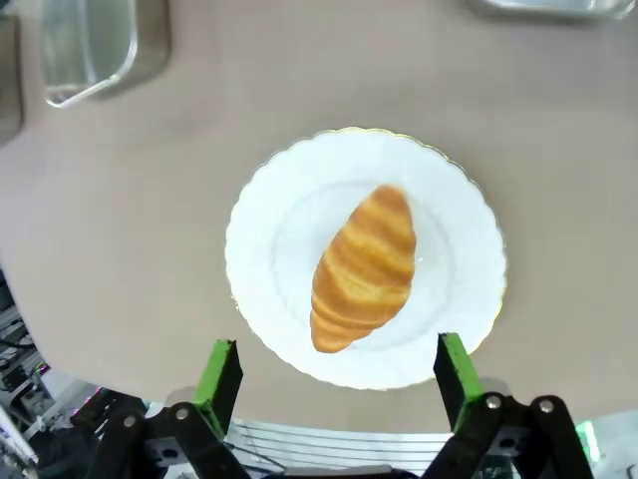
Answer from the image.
<question>Measure point (479, 342) to the bread @ (363, 266), straight line.</question>
<answer>12.2 centimeters</answer>
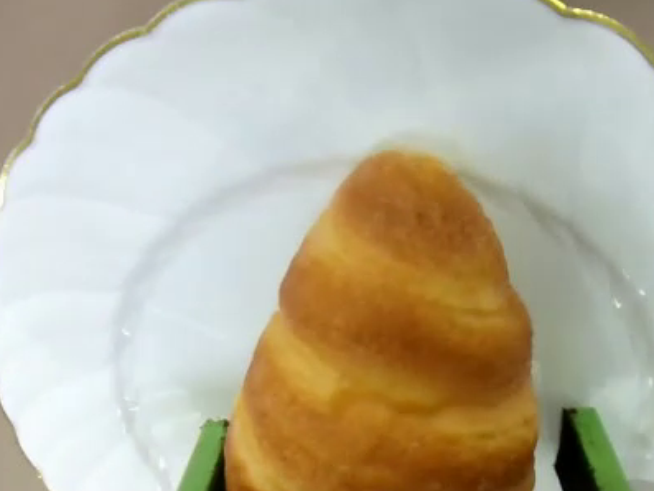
<question>Measure the bread @ (389, 388) to the white scalloped plate @ (341, 91), straight line.</question>
<answer>5.5 centimeters</answer>
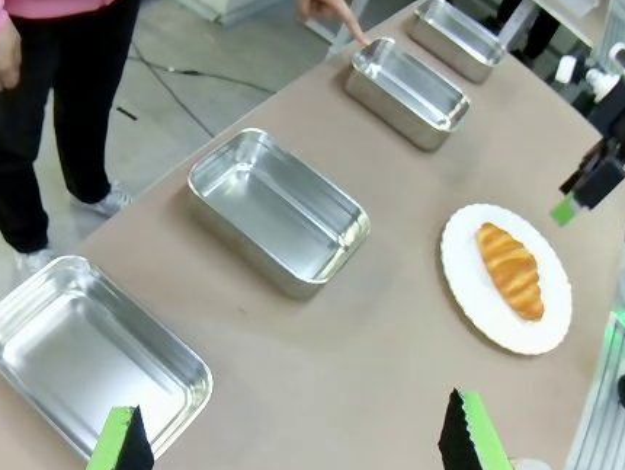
<question>Measure point (266, 108) to point (425, 277), straight line.</question>
<answer>30.5 centimeters</answer>
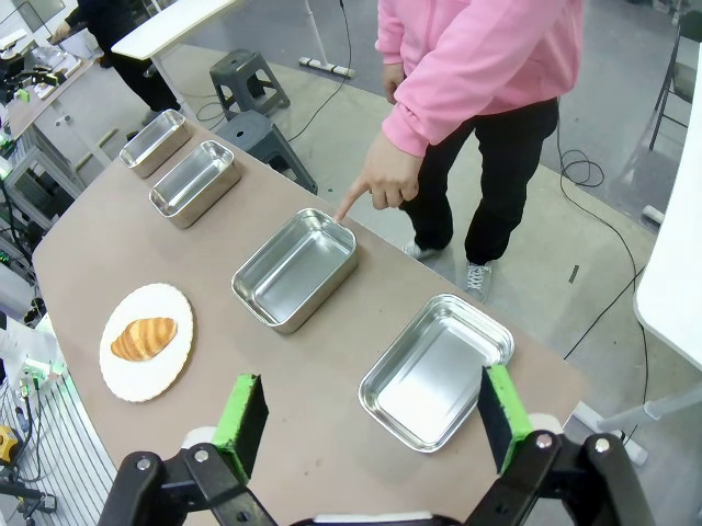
<question>Measure the container @ (296, 270) to point (85, 354), straight line.</question>
<answer>47.9 centimeters</answer>
